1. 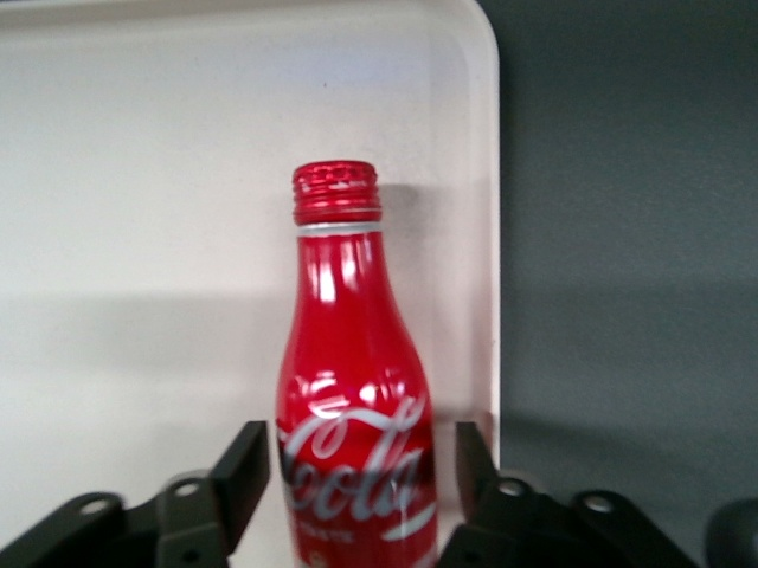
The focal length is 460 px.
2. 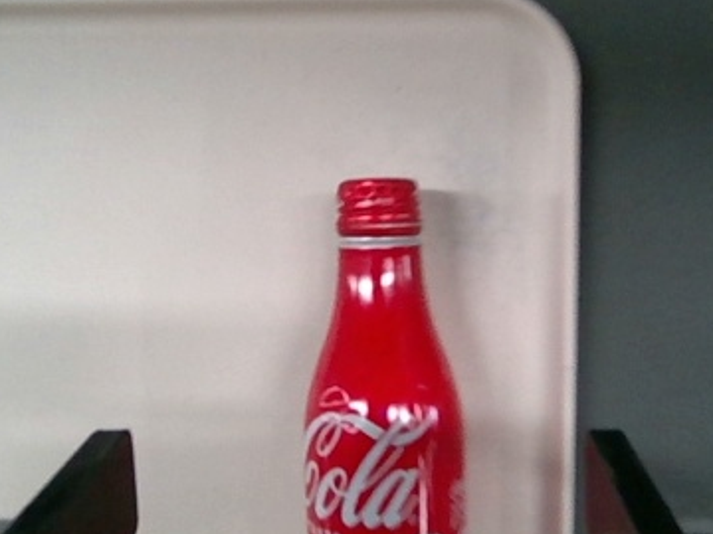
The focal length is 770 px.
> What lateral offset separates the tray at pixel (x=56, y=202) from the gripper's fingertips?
0.129 m to the left to line up with the tray at pixel (x=56, y=202).
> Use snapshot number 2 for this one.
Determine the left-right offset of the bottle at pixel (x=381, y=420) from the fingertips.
Around 0.004 m to the right.
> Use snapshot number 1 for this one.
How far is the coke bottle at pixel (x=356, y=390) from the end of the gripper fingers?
0.029 m from the fingertips.
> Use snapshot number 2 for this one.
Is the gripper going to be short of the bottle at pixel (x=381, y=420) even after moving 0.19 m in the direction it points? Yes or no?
No.
